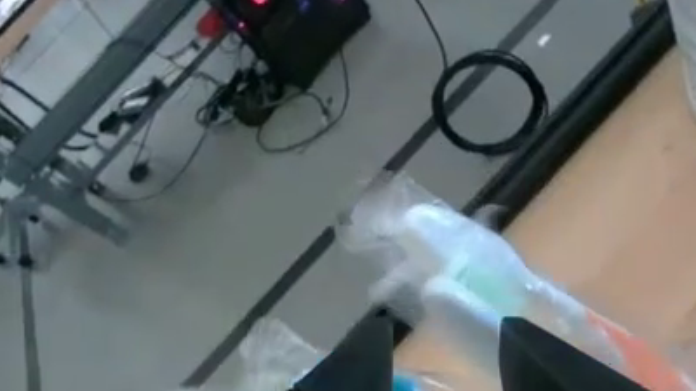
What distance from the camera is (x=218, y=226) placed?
7.095 ft

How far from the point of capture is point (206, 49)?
254.6 cm

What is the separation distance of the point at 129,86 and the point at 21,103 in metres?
0.60

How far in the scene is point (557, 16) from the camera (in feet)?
5.65

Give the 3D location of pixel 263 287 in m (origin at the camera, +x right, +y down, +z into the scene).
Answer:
(-0.265, 0.295, 1.803)

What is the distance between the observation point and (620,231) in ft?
0.93

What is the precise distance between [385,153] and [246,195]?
2.061 feet

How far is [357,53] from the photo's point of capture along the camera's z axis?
228.1 cm

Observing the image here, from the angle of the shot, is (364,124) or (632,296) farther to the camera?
(364,124)

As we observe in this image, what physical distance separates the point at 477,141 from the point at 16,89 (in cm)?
220.5

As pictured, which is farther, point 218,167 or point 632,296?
point 218,167

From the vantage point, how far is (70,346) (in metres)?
2.30

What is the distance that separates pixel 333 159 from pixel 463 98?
0.50m

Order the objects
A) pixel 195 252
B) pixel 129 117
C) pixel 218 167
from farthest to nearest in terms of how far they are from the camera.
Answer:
pixel 129 117 > pixel 218 167 > pixel 195 252

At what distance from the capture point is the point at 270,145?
2.28 m

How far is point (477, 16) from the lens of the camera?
1.96m

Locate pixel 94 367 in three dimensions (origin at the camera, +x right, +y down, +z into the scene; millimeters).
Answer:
(-936, 641, 2115)
